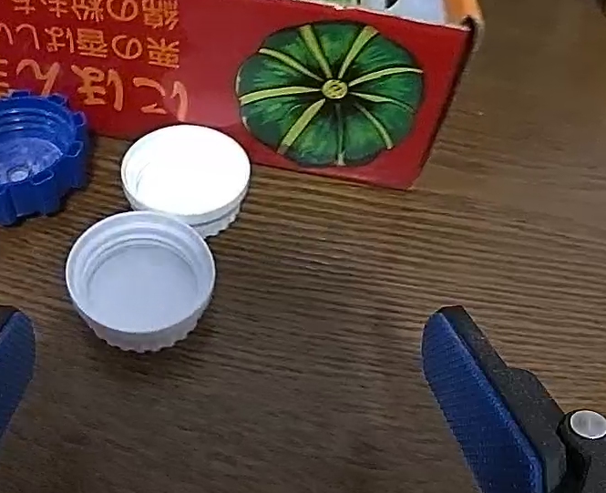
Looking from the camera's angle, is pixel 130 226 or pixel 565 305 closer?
pixel 130 226

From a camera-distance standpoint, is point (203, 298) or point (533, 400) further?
point (203, 298)

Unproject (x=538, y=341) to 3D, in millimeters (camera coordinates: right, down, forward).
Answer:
(76, 32, 168)

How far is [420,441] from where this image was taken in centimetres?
14.4

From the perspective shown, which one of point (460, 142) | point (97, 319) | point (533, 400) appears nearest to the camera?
point (533, 400)

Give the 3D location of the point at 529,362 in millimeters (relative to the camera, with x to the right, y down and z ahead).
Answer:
(71, 38, 163)

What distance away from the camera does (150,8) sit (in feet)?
0.48

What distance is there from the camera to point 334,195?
19.4 centimetres

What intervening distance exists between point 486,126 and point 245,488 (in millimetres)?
178

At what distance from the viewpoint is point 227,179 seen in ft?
0.56

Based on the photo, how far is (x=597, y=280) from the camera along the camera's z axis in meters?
0.19

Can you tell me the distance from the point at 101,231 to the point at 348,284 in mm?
75

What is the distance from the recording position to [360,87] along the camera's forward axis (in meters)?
0.16

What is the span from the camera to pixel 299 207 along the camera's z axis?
18.9 centimetres

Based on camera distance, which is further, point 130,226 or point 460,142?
point 460,142

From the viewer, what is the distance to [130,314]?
0.14m

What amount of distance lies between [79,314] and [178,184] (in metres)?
0.05

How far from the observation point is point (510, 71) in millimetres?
265

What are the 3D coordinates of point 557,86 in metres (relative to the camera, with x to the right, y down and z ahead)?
(0.136, -0.078, 0.265)

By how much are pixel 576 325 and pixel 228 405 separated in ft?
0.38

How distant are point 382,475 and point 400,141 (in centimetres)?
10.4

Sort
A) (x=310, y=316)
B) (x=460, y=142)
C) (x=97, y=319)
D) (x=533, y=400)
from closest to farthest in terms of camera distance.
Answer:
(x=533, y=400) < (x=97, y=319) < (x=310, y=316) < (x=460, y=142)
